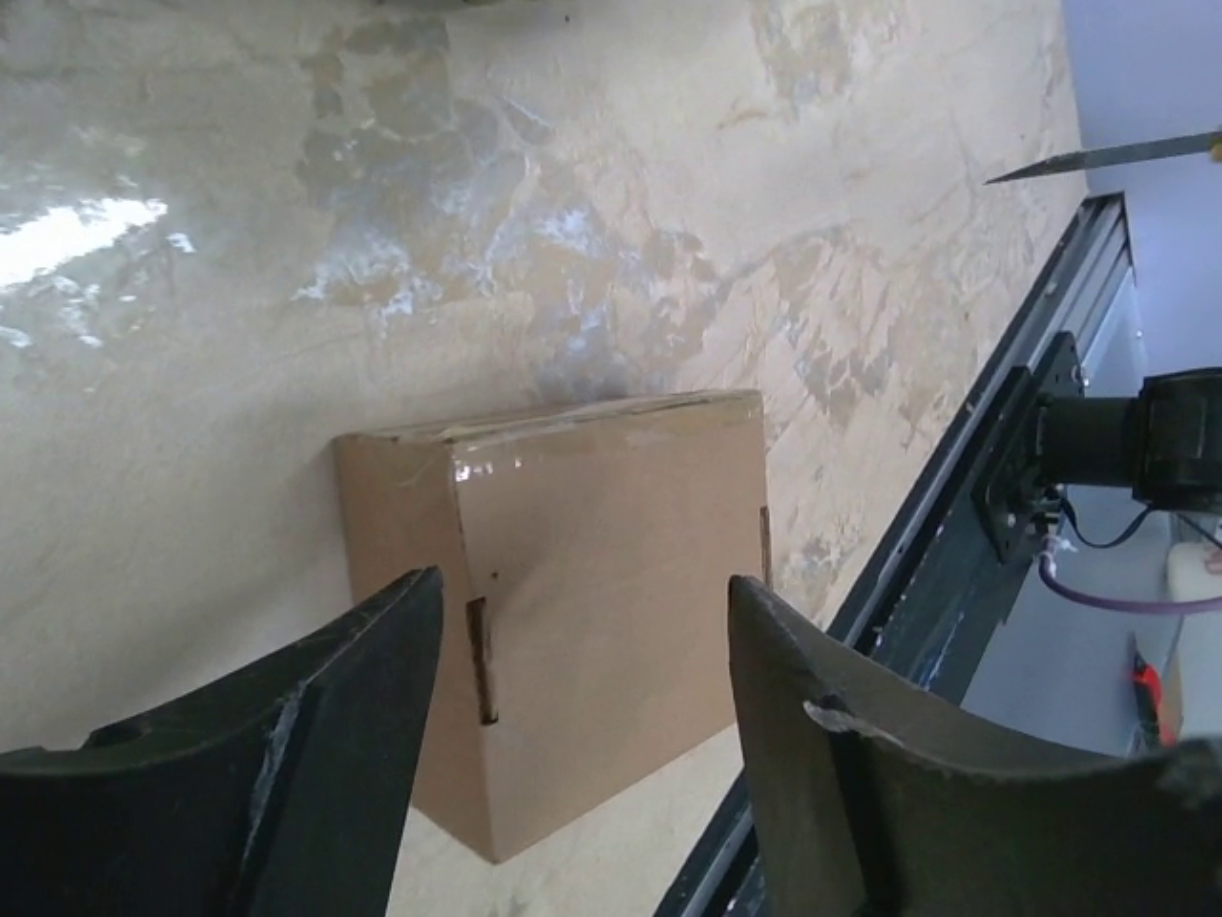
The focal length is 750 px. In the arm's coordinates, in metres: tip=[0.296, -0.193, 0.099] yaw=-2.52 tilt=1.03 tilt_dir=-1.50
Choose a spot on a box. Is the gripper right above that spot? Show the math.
Box: at (587, 533)
Spot straight below the gripper: (506, 569)
Error right in the picture ≈ 0.024 m
Error up in the picture ≈ 0.006 m
Picture right, in the arm's axes = (cos(yaw), sin(yaw)) = (cos(-2.52), sin(-2.52)) = (-0.813, -0.582)
Picture up, in the arm's axes = (-sin(yaw), cos(yaw)) = (0.582, -0.813)
Move = error right × picture right + error up × picture up = 0.024 × (-0.813, -0.582) + 0.006 × (0.582, -0.813) = (-0.016, -0.019) m
Goal = tip + move = (0.296, -0.193) + (-0.016, -0.019) = (0.280, -0.212) m
Distance to move = √((-0.016)² + (-0.019)²) = 0.025 m
Lined up (within 0.02 m)? 0.025 ≥ 0.02, so no
